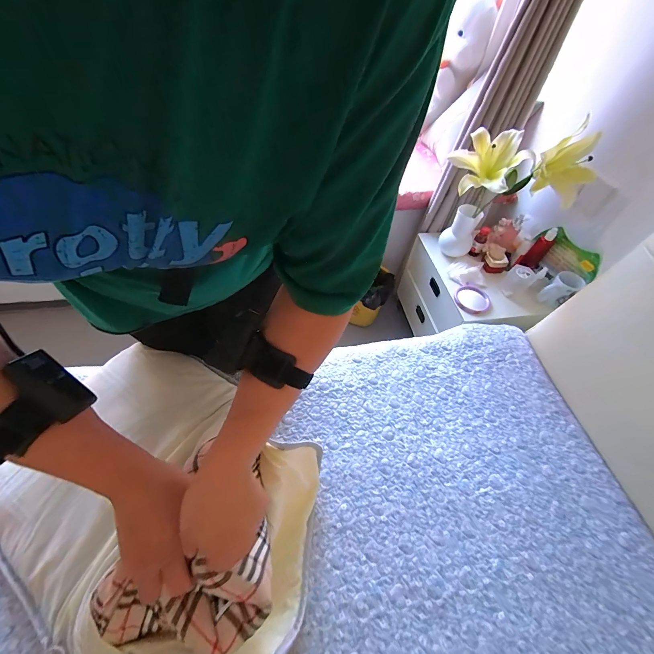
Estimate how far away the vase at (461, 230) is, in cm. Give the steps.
Edge pixels: (477, 208), (445, 255)
Actual size ~ 19.9 cm
Apparent size = sqrt((477 - 445)**2 + (255 - 208)**2) = 57 px
Focal length ~ 300 px
Distance from the camera = focal length * actual size / apparent size = 300 * 19.9 / 57 = 104.7 cm
